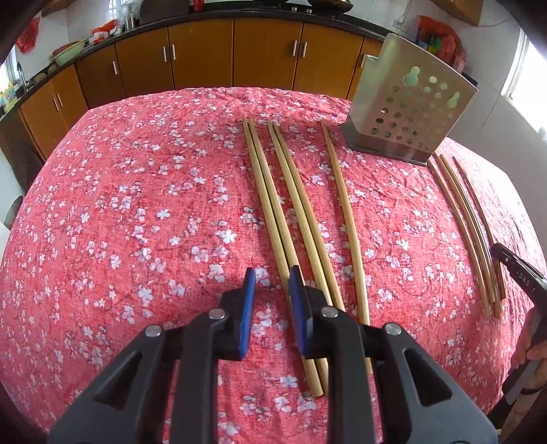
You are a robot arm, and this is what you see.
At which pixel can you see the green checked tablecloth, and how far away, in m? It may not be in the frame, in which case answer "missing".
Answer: missing
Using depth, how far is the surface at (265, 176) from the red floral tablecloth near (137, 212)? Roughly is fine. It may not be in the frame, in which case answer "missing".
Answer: 0.11 metres.
